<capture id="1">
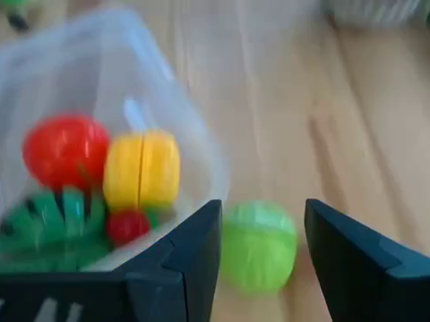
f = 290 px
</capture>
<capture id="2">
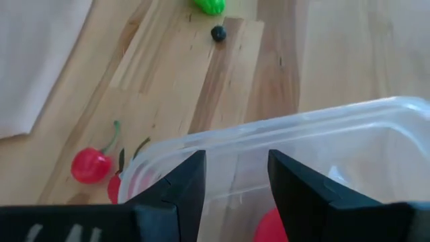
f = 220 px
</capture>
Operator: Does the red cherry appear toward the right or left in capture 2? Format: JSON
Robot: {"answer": "left"}
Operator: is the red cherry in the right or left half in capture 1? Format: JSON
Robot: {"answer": "left"}
